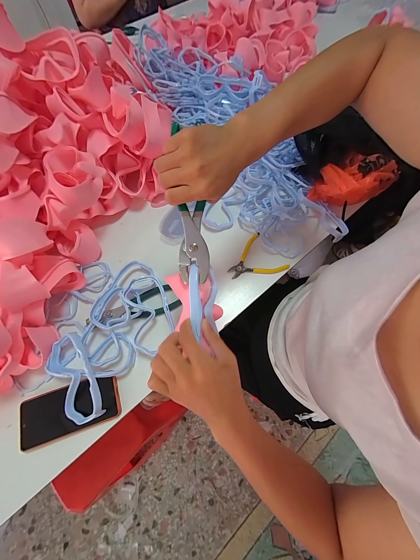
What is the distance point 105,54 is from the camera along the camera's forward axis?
52.0 centimetres

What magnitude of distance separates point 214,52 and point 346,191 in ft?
2.062

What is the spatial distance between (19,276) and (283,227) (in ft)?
1.705

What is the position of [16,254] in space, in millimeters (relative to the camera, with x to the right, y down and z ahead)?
(-316, -41, 351)

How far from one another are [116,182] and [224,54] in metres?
0.566

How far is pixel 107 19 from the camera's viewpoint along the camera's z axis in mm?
1049

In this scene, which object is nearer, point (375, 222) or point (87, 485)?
point (87, 485)

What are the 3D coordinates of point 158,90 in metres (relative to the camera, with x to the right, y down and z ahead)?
(-0.137, -0.501, 0.569)

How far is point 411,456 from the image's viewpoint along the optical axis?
0.175 meters

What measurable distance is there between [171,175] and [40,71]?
0.455 m

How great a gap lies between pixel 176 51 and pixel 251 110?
0.677 meters

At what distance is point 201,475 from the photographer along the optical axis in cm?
95.7

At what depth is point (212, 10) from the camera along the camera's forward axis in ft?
2.147

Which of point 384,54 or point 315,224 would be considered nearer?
point 384,54

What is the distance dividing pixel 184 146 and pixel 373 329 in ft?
0.906

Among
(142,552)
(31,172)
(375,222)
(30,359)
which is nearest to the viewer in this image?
(30,359)

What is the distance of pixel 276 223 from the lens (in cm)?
50.6

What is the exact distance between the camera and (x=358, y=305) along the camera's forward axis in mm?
241

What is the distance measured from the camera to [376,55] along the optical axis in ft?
0.785

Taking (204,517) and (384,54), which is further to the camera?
(204,517)

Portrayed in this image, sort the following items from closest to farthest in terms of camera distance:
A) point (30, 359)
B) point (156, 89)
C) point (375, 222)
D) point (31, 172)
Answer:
point (30, 359)
point (31, 172)
point (156, 89)
point (375, 222)

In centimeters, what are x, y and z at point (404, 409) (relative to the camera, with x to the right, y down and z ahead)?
(16.1, 10.7, 17.7)

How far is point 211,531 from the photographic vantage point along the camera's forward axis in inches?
35.51
